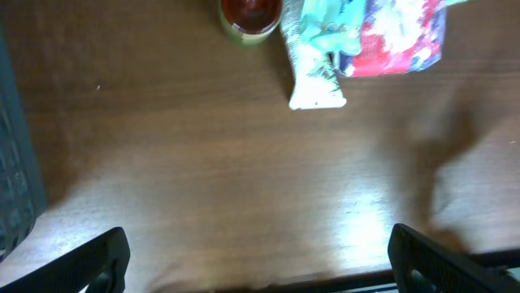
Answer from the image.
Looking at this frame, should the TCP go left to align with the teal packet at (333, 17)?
no

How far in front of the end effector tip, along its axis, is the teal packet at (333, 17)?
Something like 24.4 cm.

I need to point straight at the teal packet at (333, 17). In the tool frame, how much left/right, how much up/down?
The gripper should go 7.8 cm to the right and 7.3 cm up.

